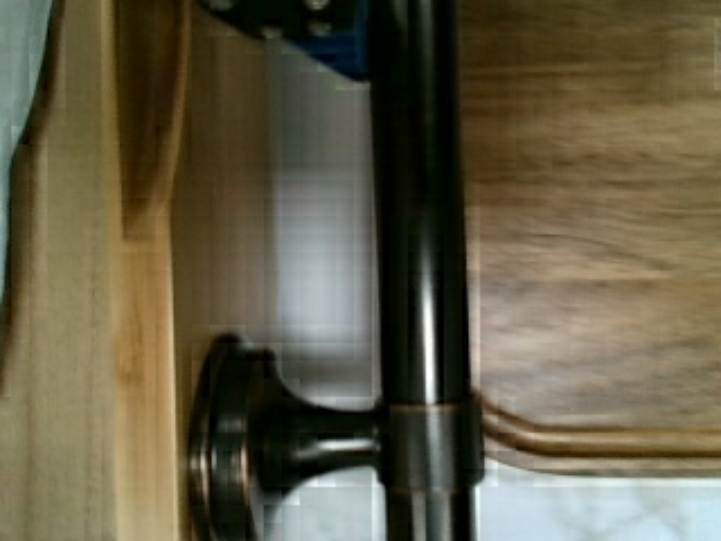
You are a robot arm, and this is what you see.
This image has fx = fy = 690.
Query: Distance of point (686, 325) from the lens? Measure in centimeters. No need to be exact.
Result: 22 centimeters
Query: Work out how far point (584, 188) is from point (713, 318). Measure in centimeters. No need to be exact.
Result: 6 centimeters
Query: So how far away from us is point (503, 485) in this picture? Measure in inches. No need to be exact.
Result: 10 inches
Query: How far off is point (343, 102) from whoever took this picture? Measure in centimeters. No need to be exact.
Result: 25 centimeters
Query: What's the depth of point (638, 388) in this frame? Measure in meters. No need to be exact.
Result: 0.22 meters
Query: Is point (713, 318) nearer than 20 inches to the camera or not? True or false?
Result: true
